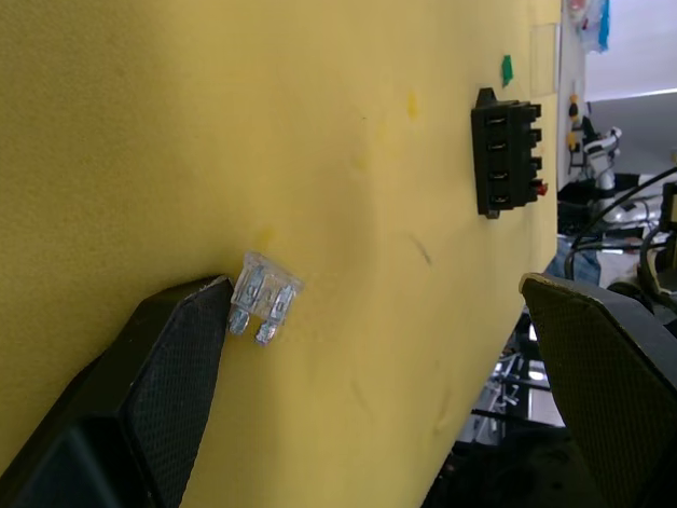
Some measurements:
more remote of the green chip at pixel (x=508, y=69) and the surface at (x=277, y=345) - the green chip at pixel (x=508, y=69)
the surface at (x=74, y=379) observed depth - 6.3 cm
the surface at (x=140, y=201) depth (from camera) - 7.9 cm
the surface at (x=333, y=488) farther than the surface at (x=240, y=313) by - 3.1 cm
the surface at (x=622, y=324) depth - 6.8 cm
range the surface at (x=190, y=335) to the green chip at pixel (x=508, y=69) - 31.0 cm
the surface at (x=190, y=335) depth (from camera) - 7.6 cm
